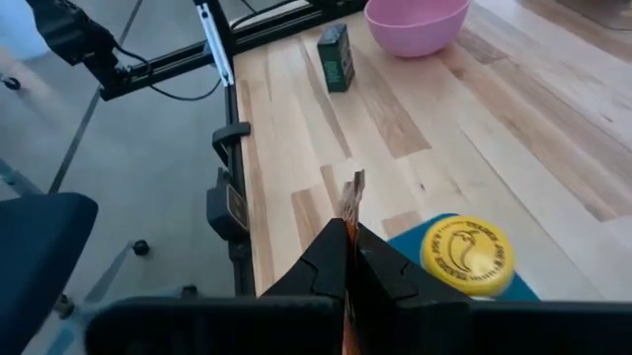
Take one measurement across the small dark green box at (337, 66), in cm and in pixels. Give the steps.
Physical size ≈ 9.1 cm
Edges: (330, 26), (342, 91)
Size in the image = √((342 − 330)² + (91 − 26)²) = 66 px
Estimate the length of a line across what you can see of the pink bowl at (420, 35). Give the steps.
Physical size ≈ 12.7 cm
Edges: (369, 28), (460, 28)
Size in the image = 460 − 369 = 91 px
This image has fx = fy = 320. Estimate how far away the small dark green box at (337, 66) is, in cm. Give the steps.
Distance = focal length × physical size ÷ size in the image = 320 × 9.1 ÷ 66 = 44.1 cm
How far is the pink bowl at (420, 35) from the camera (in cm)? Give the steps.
Distance = focal length × physical size ÷ size in the image = 320 × 12.7 ÷ 91 = 44.7 cm
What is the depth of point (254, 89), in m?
0.556
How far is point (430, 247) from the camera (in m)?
0.188
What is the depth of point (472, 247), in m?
0.180
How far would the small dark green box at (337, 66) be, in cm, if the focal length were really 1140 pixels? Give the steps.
Distance = focal length × physical size ÷ size in the image = 1140 × 9.1 ÷ 66 = 157.2 cm
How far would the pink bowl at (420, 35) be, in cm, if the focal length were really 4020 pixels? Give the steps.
Distance = focal length × physical size ÷ size in the image = 4020 × 12.7 ÷ 91 = 561.0 cm
